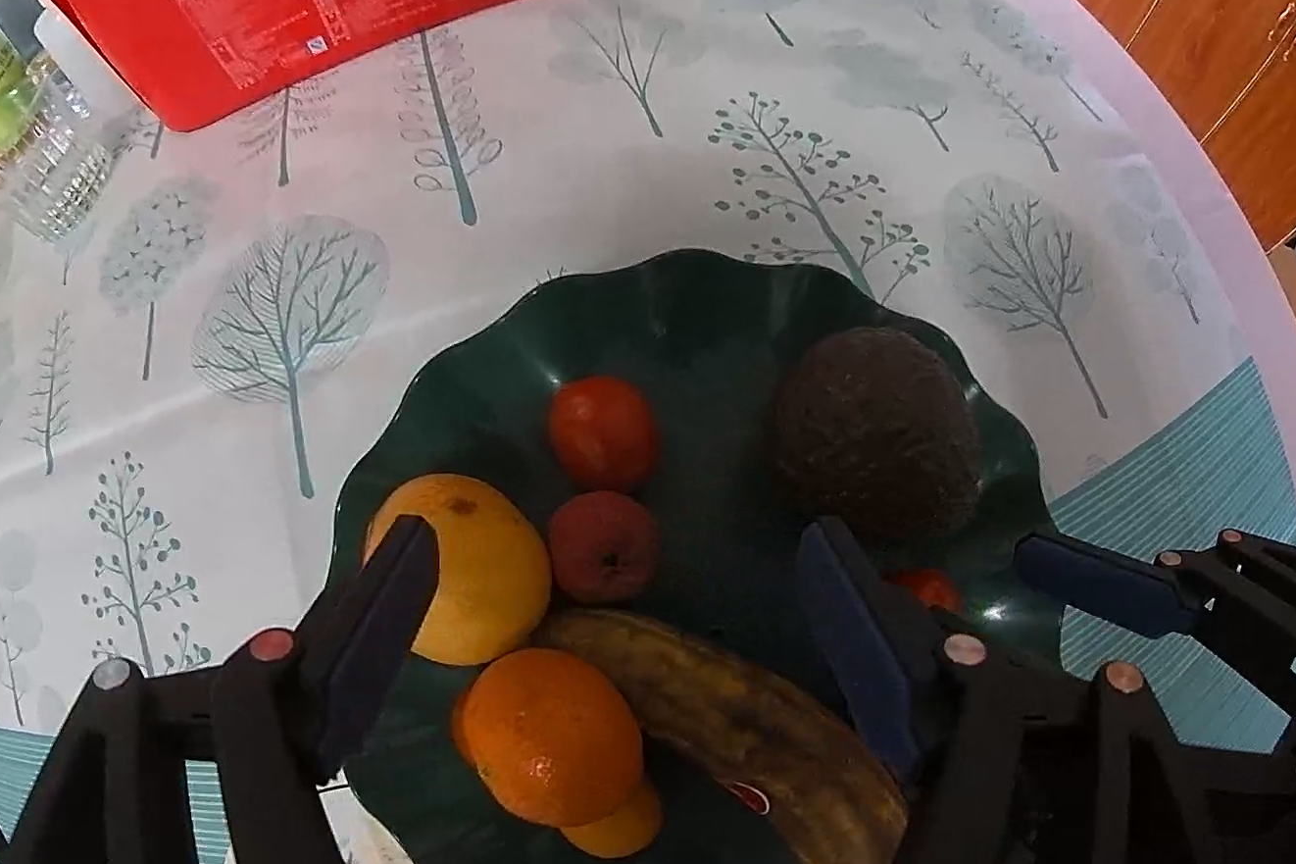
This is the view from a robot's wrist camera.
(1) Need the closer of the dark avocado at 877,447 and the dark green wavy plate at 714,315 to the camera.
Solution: The nearer one is the dark avocado.
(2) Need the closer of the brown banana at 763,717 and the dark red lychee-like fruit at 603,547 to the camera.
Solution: The nearer one is the brown banana.
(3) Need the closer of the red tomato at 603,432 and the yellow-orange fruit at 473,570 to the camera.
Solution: The nearer one is the yellow-orange fruit.
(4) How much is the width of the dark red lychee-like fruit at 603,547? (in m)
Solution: Around 0.030 meters across.
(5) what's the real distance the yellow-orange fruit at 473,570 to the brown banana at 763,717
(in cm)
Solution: Close to 8.3 centimeters.
